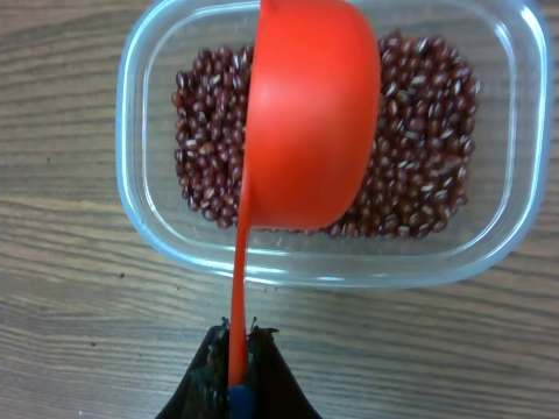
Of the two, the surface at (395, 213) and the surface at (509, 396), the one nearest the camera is the surface at (395, 213).
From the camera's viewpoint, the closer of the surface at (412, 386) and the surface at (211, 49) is the surface at (211, 49).
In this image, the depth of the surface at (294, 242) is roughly 19.3 cm.
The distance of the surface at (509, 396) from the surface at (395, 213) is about 12.4 cm.
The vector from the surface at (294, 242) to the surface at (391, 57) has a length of 9.7 cm.
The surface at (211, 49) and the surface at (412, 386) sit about 20.7 cm from each other.
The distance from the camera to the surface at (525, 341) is 20.7 cm.
